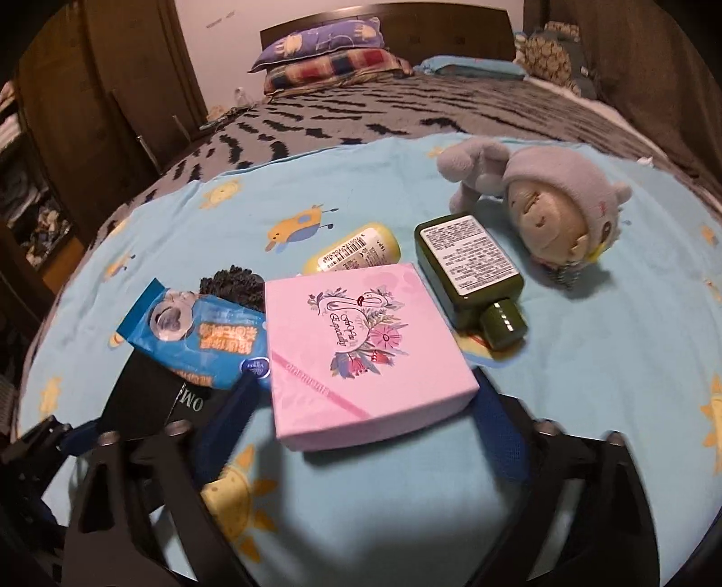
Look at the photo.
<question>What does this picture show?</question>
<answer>A gripper's two fingers are on either side of a pink box on a bed with a light blue cover, with a dark green bottle, a yellow container, a blue packet and a plush toy nearby.</answer>
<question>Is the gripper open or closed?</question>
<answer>It is open, with its fingers spread wide apart.</answer>
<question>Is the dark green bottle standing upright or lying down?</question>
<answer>It is lying down.</answer>
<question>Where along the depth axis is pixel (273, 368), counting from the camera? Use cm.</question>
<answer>Around 10 cm.</answer>
